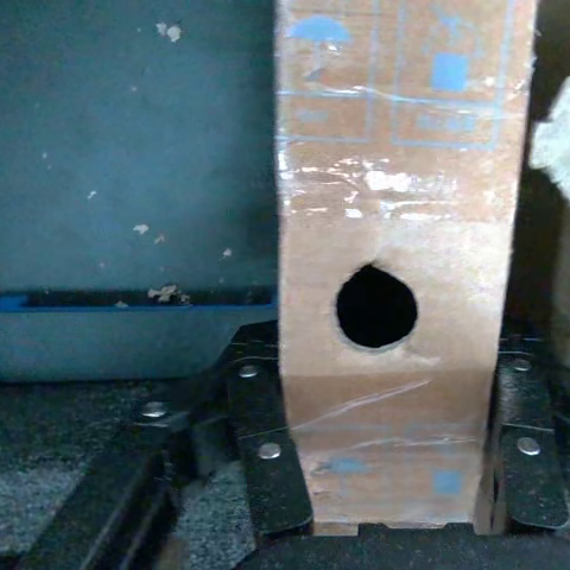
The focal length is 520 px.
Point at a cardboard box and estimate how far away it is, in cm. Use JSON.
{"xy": [405, 70], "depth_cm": 9.4}
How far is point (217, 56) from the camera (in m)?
0.205
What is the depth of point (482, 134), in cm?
9.7
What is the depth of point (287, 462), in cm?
9.0
